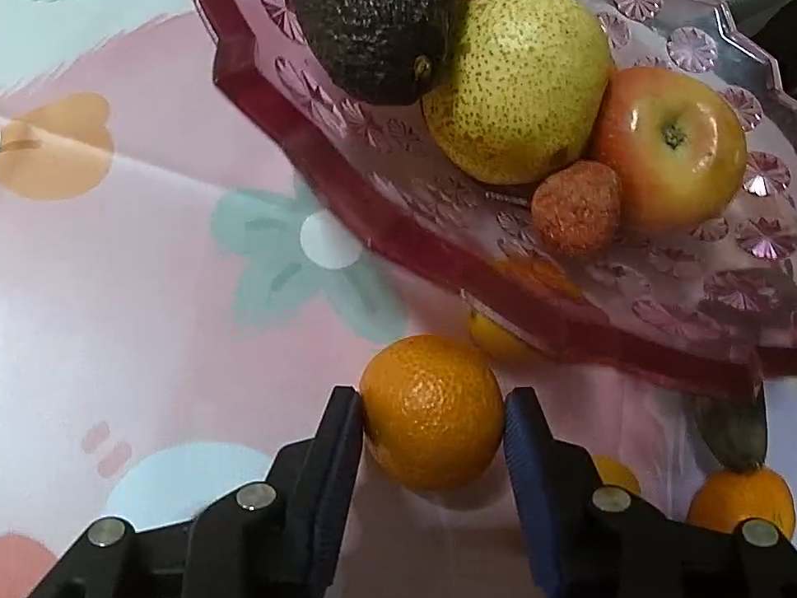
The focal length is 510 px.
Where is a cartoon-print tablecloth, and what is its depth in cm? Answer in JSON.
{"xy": [42, 243], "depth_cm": 13.0}
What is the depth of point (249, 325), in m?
0.144
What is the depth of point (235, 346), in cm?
14.0
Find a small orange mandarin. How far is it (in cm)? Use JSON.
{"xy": [431, 425], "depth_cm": 11.1}
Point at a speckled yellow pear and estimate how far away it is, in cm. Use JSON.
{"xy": [520, 83], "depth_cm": 14.1}
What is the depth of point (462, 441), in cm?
11.2
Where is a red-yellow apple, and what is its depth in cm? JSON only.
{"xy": [673, 150], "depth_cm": 15.8}
